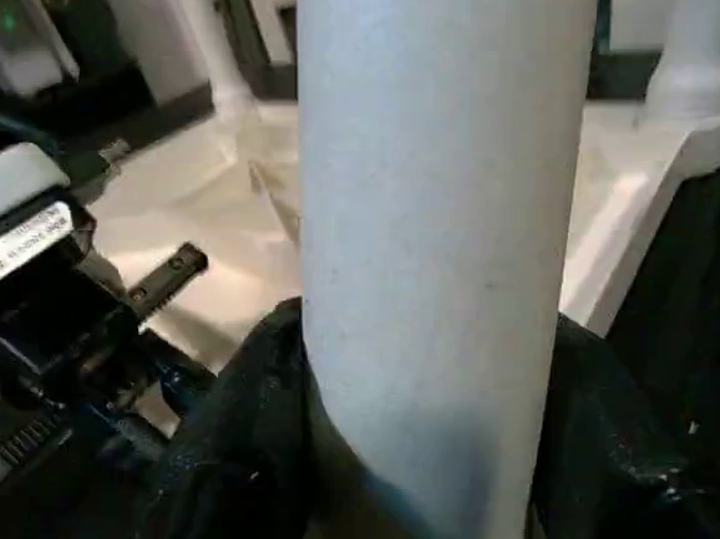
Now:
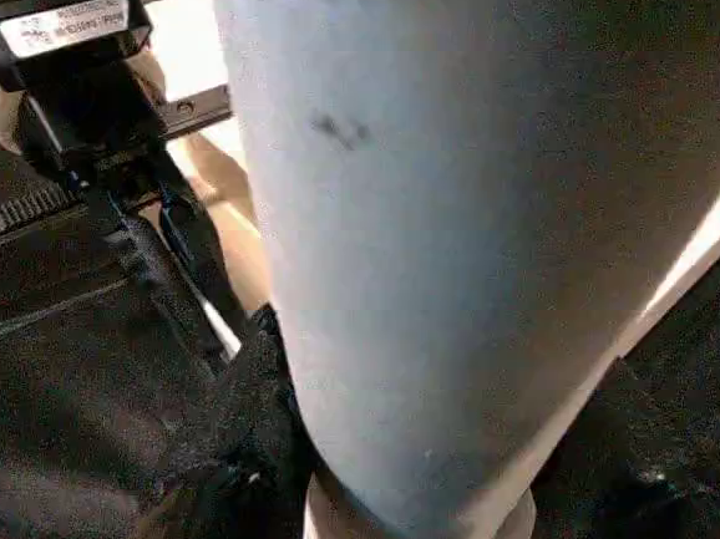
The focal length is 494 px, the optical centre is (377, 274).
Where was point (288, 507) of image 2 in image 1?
on the gripper
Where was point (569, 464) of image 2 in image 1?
on the gripper
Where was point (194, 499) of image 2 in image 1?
on the gripper
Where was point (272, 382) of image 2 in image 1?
on the gripper
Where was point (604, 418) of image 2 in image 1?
on the gripper
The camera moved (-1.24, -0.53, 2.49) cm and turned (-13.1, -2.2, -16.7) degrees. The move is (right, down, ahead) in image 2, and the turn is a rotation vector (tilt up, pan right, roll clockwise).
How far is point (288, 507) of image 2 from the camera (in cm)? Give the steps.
Match in image 1: it moves with the camera, so can't triangulate
Estimated depth: about 7.2 cm
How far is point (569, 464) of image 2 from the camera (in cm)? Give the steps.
Match in image 1: it moves with the camera, so can't triangulate
Estimated depth: about 8.0 cm
